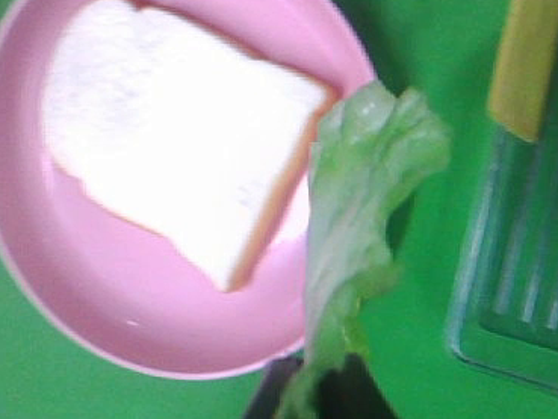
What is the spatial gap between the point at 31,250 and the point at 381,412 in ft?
1.028

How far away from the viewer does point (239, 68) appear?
1.094 feet

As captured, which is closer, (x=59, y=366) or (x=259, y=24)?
(x=259, y=24)

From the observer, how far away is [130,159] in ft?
1.151

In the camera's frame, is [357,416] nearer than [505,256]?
Yes

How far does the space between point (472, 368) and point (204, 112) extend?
0.539 ft

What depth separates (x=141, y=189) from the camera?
1.147 feet

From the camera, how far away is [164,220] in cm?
34.8

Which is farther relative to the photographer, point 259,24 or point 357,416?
point 259,24

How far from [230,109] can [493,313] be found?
147 mm

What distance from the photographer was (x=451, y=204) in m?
0.331

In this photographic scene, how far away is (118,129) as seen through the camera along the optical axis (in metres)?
0.352

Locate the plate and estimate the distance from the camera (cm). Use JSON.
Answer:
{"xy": [74, 288], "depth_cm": 37.8}

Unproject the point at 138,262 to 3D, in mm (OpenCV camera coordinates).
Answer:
(-69, 26, 376)

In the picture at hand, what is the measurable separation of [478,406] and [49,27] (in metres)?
0.265

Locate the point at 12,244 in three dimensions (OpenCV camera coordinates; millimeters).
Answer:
(-129, 17, 375)

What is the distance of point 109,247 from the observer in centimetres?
38.0

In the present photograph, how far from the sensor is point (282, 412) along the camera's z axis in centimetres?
9.7

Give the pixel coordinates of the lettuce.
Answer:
(347, 244)
